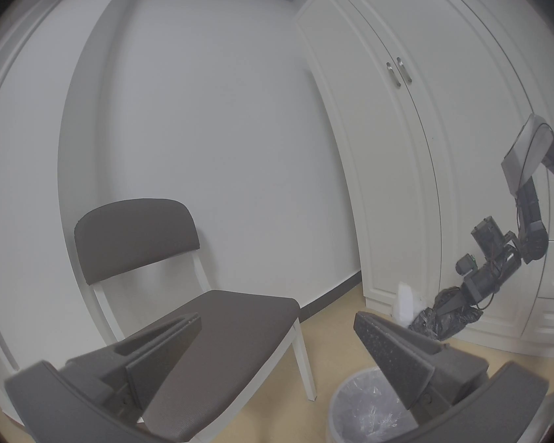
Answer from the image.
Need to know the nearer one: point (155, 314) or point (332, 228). point (155, 314)
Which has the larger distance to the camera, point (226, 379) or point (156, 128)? point (156, 128)
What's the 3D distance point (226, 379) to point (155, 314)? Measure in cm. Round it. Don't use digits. fifty-eight centimetres
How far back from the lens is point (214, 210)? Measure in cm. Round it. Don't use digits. seventy centimetres
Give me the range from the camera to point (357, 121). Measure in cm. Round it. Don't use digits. sixty-four centimetres
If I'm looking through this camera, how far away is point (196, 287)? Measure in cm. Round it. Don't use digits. sixty-four centimetres
